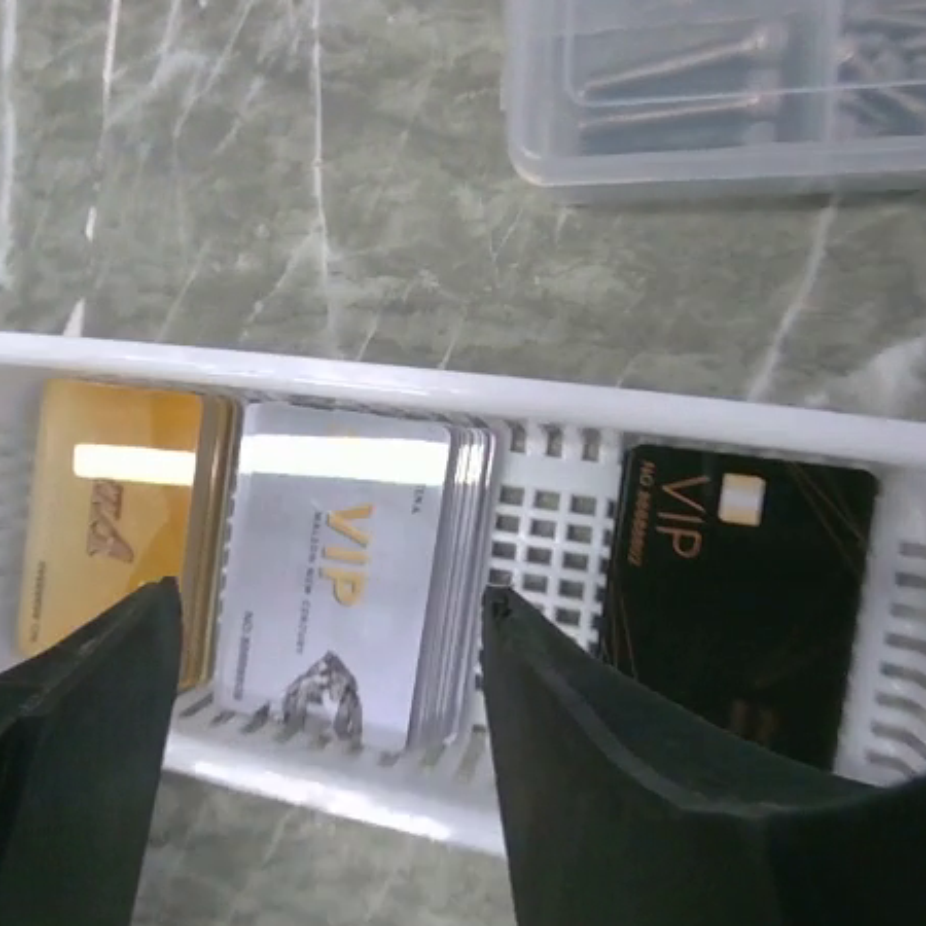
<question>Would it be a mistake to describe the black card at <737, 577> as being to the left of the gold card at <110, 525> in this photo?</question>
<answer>yes</answer>
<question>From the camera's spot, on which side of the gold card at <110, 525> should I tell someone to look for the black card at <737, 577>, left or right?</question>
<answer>right</answer>
